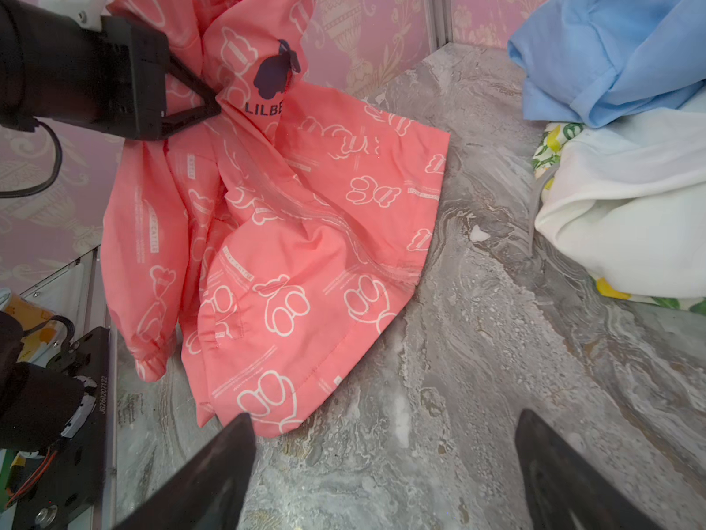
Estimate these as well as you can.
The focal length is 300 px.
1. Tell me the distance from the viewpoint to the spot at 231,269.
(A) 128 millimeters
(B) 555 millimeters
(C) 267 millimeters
(C)
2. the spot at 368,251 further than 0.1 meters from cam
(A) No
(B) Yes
(B)
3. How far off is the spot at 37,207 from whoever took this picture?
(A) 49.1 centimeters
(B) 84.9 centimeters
(A)
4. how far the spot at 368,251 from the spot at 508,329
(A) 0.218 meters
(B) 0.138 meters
(B)
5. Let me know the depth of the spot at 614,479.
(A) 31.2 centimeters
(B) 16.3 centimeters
(B)
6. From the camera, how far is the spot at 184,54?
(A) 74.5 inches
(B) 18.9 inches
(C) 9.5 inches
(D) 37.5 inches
(C)
